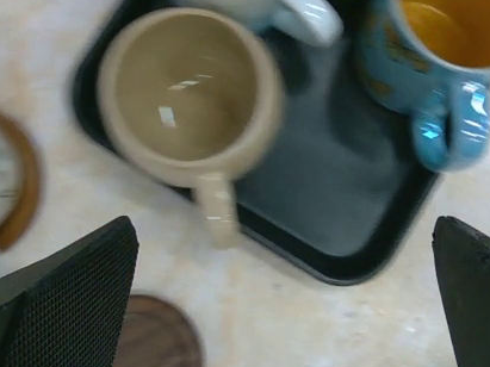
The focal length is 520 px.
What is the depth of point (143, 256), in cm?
34.7
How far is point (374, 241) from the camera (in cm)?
35.0
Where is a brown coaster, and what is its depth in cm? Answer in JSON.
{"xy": [157, 360], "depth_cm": 33.6}
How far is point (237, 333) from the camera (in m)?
0.34
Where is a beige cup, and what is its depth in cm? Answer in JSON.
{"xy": [192, 95], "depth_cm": 34.9}
